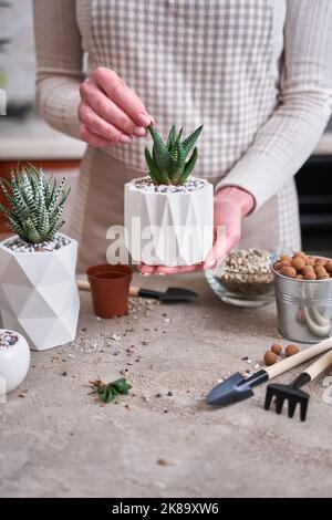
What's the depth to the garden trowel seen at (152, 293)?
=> about 5.3 ft
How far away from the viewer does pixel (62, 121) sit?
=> about 5.8 ft
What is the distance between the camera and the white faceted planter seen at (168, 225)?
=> about 4.7 ft
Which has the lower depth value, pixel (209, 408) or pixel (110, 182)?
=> pixel (209, 408)
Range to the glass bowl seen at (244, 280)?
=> about 5.2 ft
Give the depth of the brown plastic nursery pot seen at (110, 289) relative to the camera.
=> about 5.1 ft
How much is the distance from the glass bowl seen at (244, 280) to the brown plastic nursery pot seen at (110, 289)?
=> about 0.6 ft
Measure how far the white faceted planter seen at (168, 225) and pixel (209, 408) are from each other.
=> about 0.8 ft
